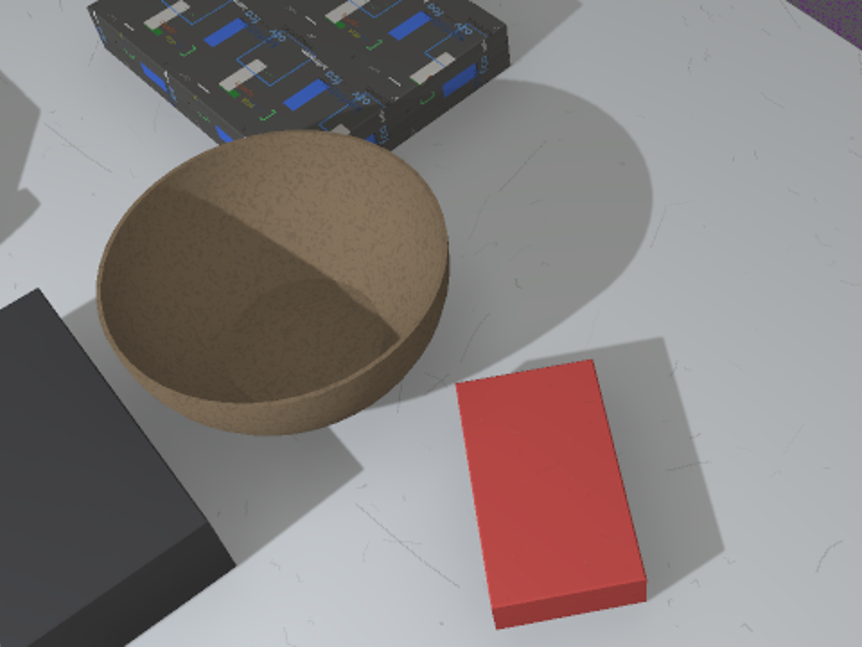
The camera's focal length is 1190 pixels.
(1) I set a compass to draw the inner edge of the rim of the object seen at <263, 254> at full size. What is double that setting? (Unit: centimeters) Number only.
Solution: 14.0
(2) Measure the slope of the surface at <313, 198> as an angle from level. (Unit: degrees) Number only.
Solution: 60
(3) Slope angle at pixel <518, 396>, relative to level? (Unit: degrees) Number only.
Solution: 0
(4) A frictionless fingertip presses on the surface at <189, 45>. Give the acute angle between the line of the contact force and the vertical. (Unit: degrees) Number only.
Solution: 0
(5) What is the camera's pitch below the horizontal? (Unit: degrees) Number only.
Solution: 54
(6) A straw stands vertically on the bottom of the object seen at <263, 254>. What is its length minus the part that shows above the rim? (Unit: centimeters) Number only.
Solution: 6.1
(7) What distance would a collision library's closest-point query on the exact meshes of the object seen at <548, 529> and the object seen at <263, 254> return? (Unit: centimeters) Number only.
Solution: 1.8
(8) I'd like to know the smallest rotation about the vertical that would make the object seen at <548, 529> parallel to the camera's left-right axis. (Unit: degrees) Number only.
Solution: 83
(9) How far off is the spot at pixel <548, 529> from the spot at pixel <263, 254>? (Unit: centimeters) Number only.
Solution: 19.9
